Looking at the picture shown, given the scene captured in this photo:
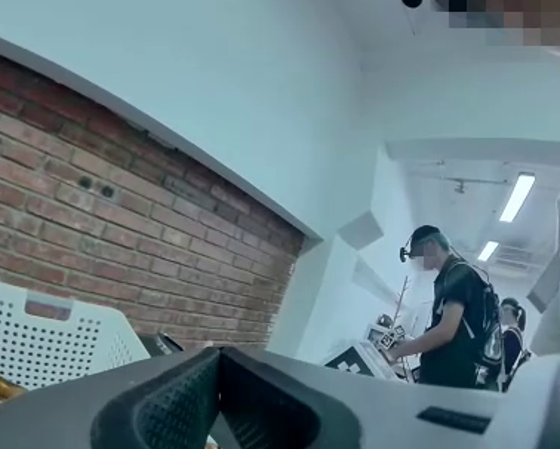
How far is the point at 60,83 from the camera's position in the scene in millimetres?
382

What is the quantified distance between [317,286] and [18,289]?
1226mm

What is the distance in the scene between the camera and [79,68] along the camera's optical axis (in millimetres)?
342

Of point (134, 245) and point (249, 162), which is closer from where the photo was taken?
point (134, 245)

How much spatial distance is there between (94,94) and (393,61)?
6.918 ft

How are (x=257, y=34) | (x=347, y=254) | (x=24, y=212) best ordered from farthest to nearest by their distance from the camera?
(x=347, y=254) > (x=257, y=34) > (x=24, y=212)

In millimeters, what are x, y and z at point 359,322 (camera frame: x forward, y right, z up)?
(2235, 853, -989)

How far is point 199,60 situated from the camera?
608mm

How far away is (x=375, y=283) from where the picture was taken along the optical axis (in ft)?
7.73

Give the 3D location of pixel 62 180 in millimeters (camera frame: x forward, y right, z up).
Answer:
(430, -591, 139)

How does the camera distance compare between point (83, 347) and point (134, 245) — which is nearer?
point (83, 347)

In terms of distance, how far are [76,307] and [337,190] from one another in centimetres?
133.6

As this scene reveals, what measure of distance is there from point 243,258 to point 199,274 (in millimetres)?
244

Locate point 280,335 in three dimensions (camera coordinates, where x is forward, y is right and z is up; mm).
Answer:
(1191, 25, -623)

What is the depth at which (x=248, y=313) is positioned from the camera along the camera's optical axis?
1.07 metres

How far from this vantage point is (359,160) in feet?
4.45

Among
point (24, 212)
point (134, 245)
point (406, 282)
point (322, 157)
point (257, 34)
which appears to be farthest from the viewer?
point (406, 282)

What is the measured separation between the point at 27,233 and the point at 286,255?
3.832 ft

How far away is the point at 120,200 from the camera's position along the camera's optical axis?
1.876 ft

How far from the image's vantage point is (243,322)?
105.3 centimetres

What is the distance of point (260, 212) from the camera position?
1069 millimetres

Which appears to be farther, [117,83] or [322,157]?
[322,157]

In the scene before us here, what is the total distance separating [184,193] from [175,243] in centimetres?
18.9
